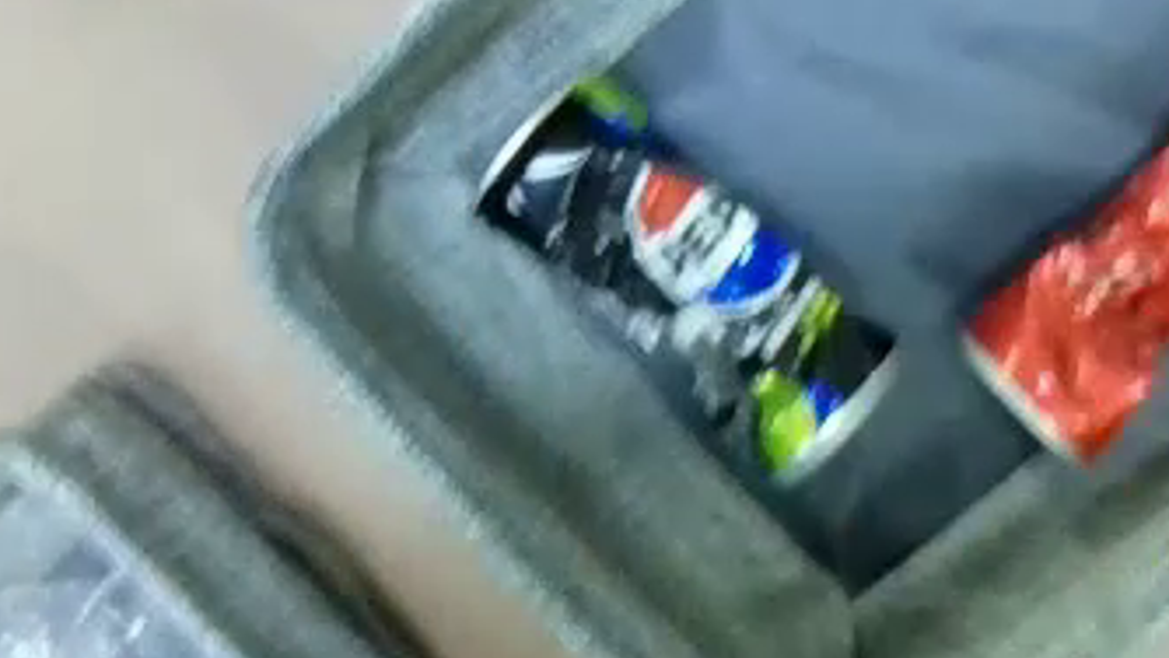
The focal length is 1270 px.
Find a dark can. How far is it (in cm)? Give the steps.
Location: (712, 292)
Opposite edges: (526, 123), (849, 428)
Apparent span = sqrt((849 - 526)^2 + (428 - 123)^2) = 444 px
True span ≈ 10.7 cm
Depth = focal length * true span / apparent span = 1270 * 10.7 / 444 = 30.6 cm
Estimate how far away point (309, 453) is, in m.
0.38
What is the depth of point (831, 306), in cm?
30.5
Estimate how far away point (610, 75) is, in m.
0.34
